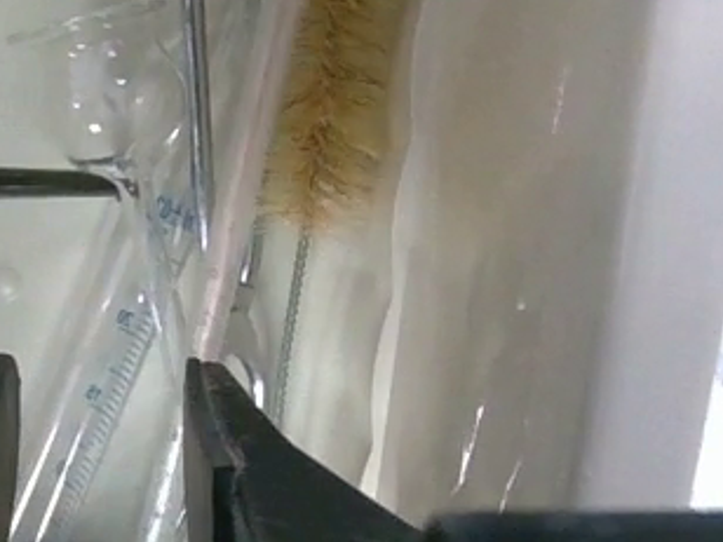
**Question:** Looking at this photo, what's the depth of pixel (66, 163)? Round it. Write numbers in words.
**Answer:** twenty-four centimetres

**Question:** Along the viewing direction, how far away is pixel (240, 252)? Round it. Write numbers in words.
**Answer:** twenty-four centimetres

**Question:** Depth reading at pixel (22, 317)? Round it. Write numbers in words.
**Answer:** twenty-four centimetres

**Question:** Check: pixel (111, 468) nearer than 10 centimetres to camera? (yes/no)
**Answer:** no

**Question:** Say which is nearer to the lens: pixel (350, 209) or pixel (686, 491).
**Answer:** pixel (686, 491)

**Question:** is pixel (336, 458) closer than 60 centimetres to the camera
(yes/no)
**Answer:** yes

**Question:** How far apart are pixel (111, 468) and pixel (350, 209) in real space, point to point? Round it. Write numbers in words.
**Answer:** nine centimetres

